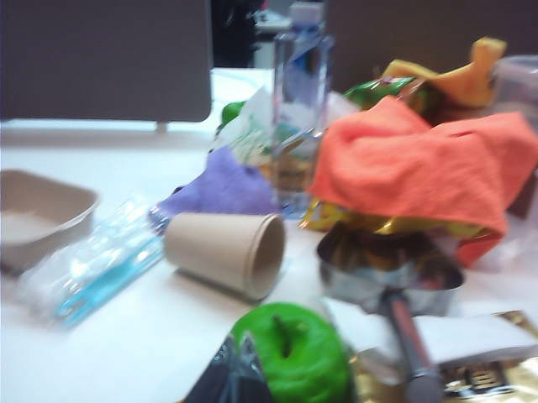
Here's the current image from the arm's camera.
[request] What's the fingertip-to-target distance if the target is the metal ice scoop near (395, 278)? Answer in a sentence.
[reply] The Euclidean distance from the gripper fingertips to the metal ice scoop near (395, 278) is 10 inches.
